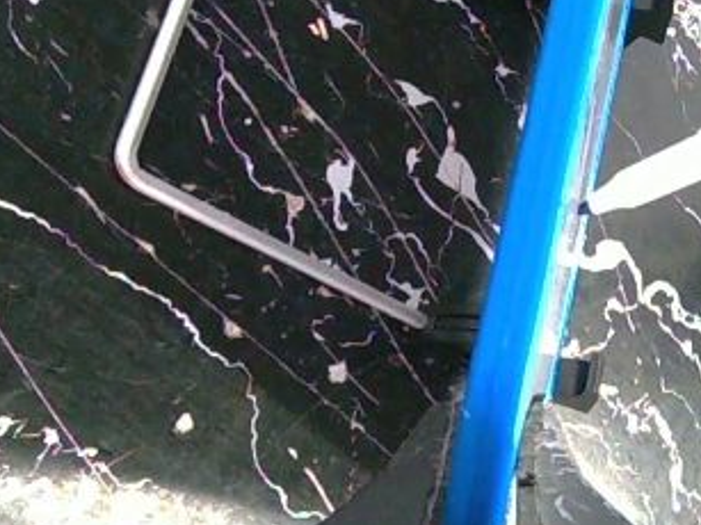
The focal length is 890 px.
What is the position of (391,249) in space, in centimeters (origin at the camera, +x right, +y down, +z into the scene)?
(1.3, -0.4, 27.5)

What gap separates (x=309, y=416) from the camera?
0.252 m

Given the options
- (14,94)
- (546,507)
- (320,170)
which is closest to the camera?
(546,507)

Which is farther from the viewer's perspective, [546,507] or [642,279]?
[642,279]

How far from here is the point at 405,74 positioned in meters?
0.284

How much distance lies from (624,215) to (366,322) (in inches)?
5.60

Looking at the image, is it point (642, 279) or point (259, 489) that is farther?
point (642, 279)

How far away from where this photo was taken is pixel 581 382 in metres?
0.290

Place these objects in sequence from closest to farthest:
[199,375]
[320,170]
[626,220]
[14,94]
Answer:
[14,94] < [199,375] < [320,170] < [626,220]

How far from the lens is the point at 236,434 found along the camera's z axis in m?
0.237

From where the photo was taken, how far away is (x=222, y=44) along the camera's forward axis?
0.799ft

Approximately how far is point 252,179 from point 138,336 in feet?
0.172

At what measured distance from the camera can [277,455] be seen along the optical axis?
24.4 cm

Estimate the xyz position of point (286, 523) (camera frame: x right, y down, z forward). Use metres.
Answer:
(-0.017, 0.071, 0.244)

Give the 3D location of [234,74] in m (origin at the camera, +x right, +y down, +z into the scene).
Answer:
(-0.030, -0.049, 0.245)

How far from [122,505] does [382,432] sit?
81 mm

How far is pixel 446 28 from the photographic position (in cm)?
29.6

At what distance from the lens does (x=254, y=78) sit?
0.249 meters

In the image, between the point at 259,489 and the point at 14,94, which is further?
the point at 259,489

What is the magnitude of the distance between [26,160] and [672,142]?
275mm

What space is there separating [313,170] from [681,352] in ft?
0.672

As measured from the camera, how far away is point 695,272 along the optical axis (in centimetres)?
38.6

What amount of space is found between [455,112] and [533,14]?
2.34 inches
